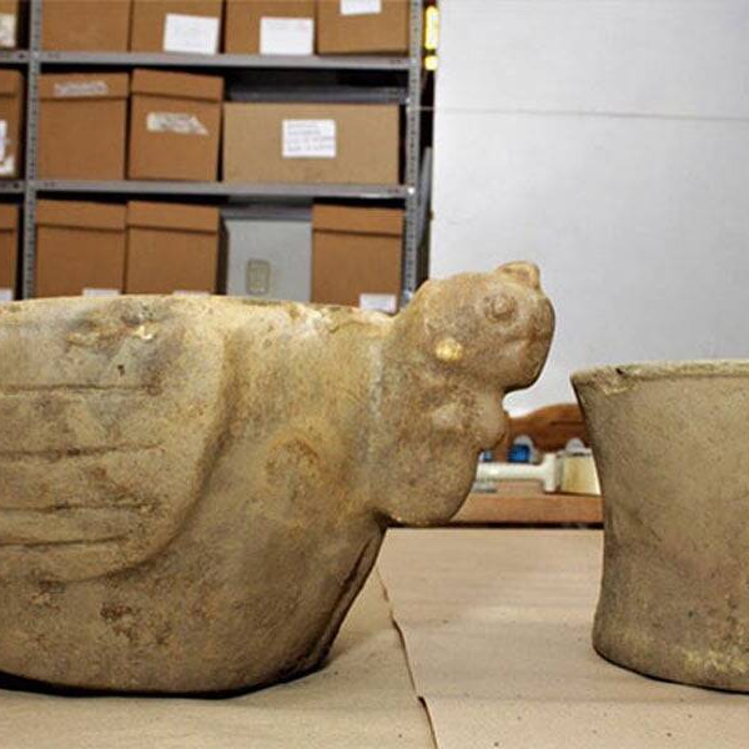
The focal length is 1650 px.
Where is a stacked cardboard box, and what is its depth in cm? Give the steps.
Position in the image: (311, 142)
Endpoints: (224, 142), (397, 144)
Apparent size = sqrt((397 - 224)**2 + (144 - 142)**2) = 173 px
Actual size ~ 40.6 cm
Depth = focal length * actual size / apparent size = 1650 * 40.6 / 173 = 387.2 cm
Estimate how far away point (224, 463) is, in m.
1.971
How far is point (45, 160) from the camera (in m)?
3.858
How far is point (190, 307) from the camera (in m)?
1.966
